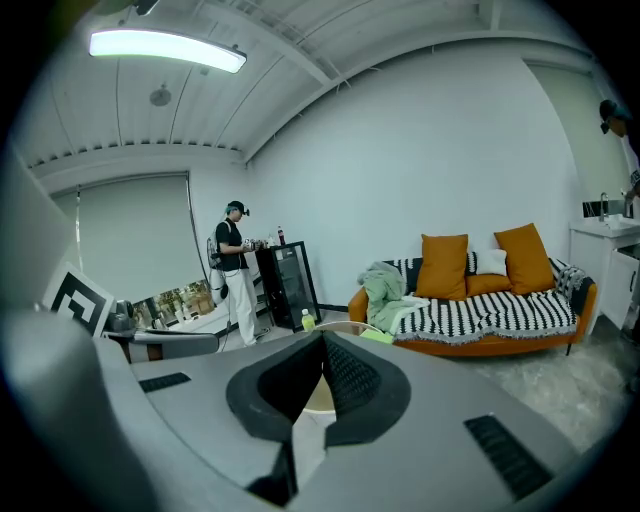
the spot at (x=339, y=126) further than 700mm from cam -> yes
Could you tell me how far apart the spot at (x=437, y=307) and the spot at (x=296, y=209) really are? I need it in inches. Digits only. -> 77.1
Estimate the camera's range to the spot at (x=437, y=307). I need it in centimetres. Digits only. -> 87.6
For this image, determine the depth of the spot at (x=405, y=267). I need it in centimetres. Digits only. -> 129.7
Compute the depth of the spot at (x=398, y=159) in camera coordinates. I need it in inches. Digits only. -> 46.2
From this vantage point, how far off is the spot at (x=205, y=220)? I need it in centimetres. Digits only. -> 192.6
